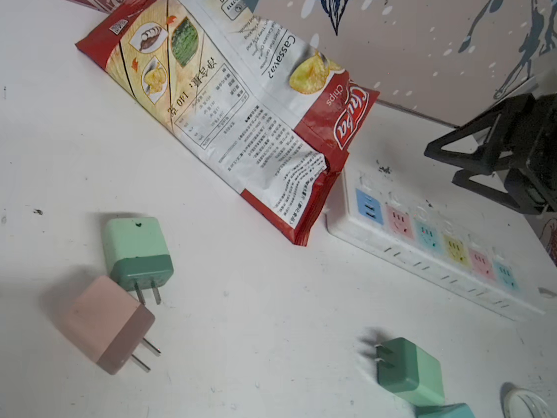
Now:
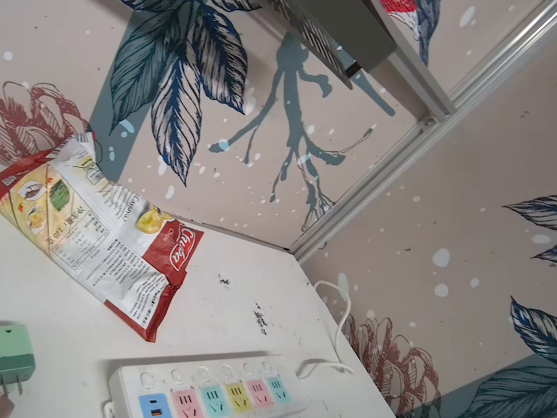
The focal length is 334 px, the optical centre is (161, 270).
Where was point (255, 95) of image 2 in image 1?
out of view
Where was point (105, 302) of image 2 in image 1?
[242, 193]
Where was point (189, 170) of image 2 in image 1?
[347, 6]
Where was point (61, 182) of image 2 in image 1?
[186, 21]
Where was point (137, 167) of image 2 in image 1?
[274, 6]
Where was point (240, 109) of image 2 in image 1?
out of view
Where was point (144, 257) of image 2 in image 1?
[295, 131]
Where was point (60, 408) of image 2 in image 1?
[201, 322]
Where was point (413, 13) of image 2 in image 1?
out of view
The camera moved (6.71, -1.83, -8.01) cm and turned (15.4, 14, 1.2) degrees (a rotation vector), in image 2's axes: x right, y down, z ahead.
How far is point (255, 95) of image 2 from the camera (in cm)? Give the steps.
Same point in image 1: out of view, so can't triangulate
Estimated depth ≈ 58.5 cm
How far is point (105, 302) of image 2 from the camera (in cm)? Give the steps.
Same point in image 1: (242, 193)
Lens distortion: small
Corrected for the turn = (242, 193) rotated by (-15.4, -14, -1.2) degrees = (157, 285)
Parallax in x = 157 - 105 = 52 px
Pixels from centre = 157 - 161 = -4 px
Depth = (focal length × move right - pixels from centre × move ahead) / parallax = (334 × 6.71 - (-4) × (-8.01)) / 52 = (2241.14 - 32.04) / 52 = 2209.1 / 52 = 42.5 cm
